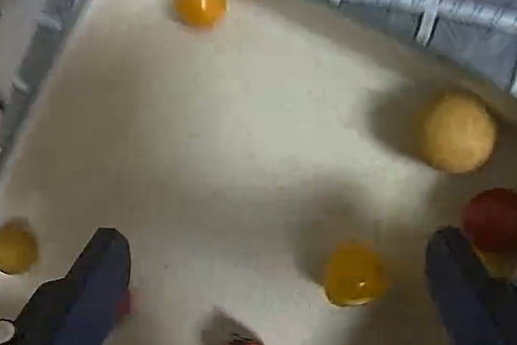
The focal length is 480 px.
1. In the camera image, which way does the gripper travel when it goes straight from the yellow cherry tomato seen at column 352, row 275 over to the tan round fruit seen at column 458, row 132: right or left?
right
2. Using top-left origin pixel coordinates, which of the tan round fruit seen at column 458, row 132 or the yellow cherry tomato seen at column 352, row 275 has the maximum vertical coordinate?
the yellow cherry tomato
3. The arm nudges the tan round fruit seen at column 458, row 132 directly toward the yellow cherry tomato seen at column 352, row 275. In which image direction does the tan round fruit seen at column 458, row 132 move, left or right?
left
